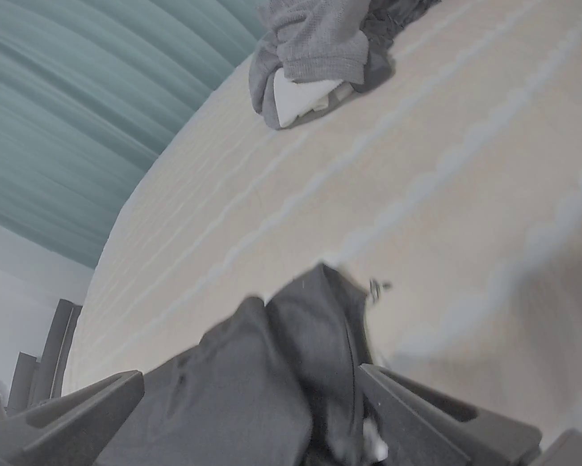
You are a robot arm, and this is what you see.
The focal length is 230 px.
> i need the depth for the point at (x=161, y=422)
[1] 32.3 centimeters
[2] 15.3 centimeters
[2] 15.3 centimeters
> i need the depth for the point at (x=272, y=195)
[1] 24.5 centimeters
[2] 13.0 centimeters
[1] 24.5 centimeters
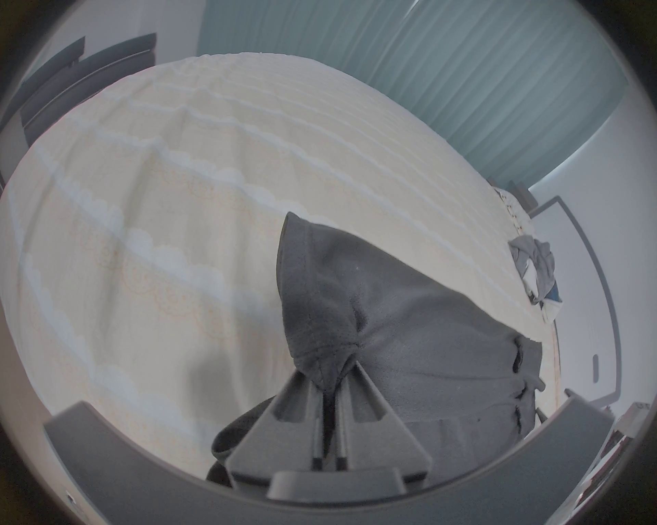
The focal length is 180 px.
> i need the depth for the point at (x=258, y=309)
[1] 19.2 centimeters
[2] 9.6 centimeters
[2] 9.6 centimeters
> i need the depth for the point at (x=165, y=238)
[1] 14.3 centimeters
[2] 8.6 centimeters
[2] 8.6 centimeters
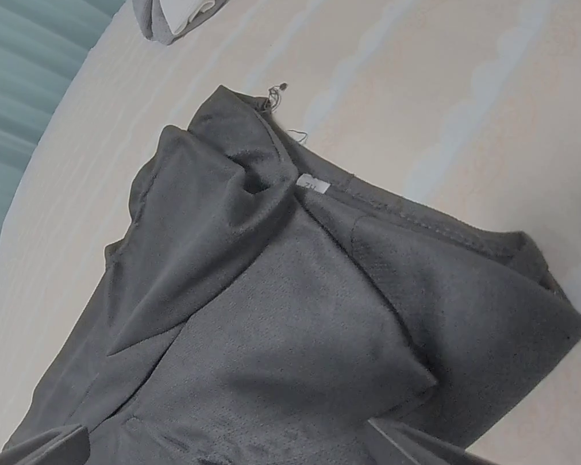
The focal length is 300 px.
> i need the depth for the point at (x=25, y=198)
[1] 73.0 centimeters
[2] 17.4 centimeters
[3] 35.7 centimeters
[1] 73.0 centimeters
> i need the depth for the point at (x=373, y=318)
[1] 15.9 centimeters
[2] 11.0 centimeters
[3] 23.0 centimeters
[2] 11.0 centimeters
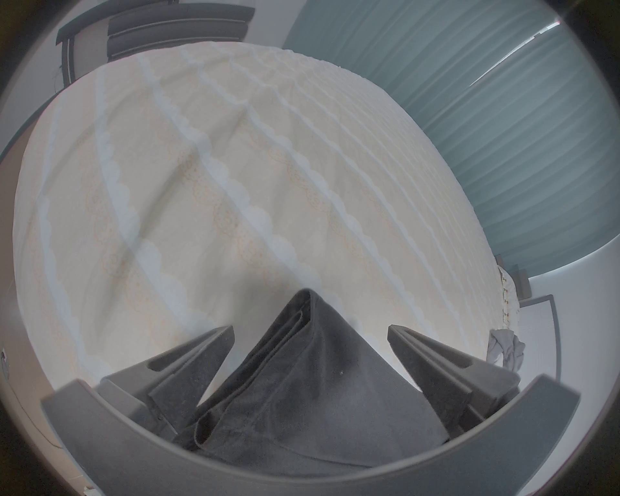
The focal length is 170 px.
> i need the depth for the point at (x=266, y=135)
[1] 25.7 centimeters
[2] 9.0 centimeters
[3] 43.5 centimeters
[4] 15.2 centimeters
[4] 15.2 centimeters
> i need the depth for the point at (x=376, y=103)
[1] 44.1 centimeters
[2] 74.5 centimeters
[1] 44.1 centimeters
